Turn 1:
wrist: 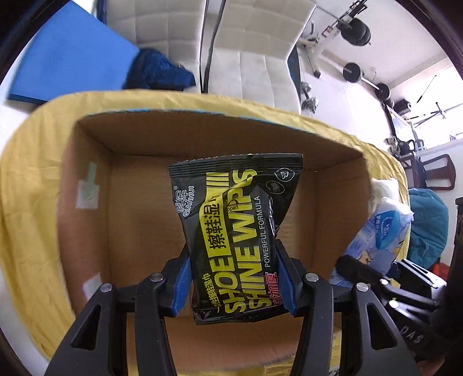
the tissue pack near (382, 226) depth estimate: 12 cm
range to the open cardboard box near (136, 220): 20 cm
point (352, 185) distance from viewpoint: 19 cm
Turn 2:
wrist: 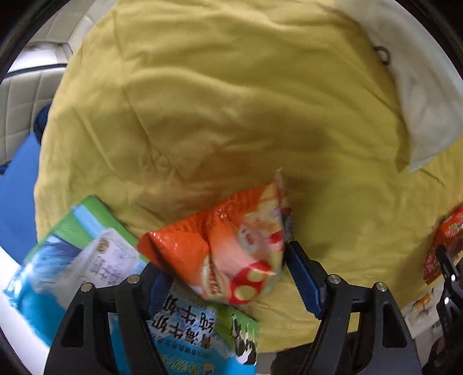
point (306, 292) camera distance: 7 cm
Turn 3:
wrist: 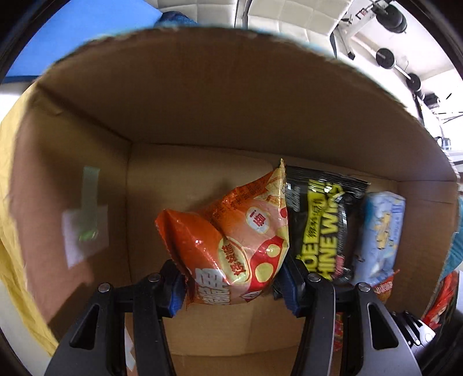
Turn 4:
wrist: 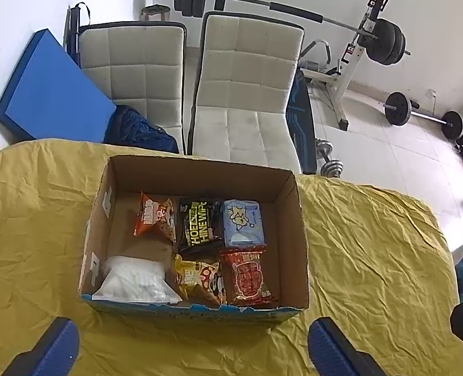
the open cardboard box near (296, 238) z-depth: 49 cm
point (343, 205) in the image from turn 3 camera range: 11 cm
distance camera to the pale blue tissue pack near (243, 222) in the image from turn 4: 53 cm
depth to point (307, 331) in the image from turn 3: 4 cm
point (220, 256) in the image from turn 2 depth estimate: 8 cm
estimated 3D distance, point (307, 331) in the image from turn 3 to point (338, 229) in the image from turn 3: 9 cm
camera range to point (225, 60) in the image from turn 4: 112 cm
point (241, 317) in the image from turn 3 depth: 13 cm
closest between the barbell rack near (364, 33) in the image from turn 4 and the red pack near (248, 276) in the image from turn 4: The red pack
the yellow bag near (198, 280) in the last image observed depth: 46 cm
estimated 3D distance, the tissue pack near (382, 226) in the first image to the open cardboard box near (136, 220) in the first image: 28 cm
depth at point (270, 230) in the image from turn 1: 9 cm
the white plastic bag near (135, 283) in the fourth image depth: 38 cm
